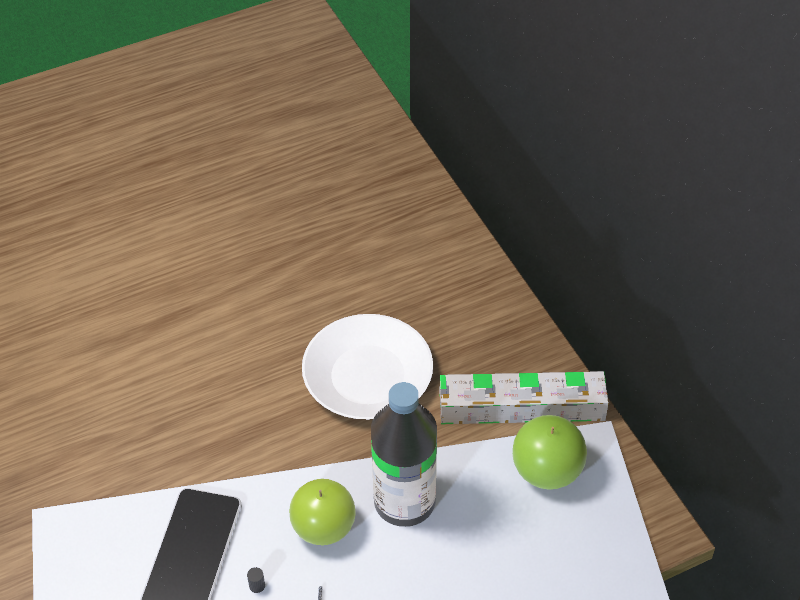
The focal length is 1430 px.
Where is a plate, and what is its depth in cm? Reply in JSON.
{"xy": [364, 363], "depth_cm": 169.0}
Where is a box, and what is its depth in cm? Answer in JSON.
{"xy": [522, 397], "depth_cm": 161.7}
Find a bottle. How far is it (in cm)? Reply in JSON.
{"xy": [404, 458], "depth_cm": 144.7}
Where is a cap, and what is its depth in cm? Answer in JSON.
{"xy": [256, 580], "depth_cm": 148.4}
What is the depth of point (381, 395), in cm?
166.1
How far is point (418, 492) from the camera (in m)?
1.504
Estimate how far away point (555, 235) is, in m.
2.057
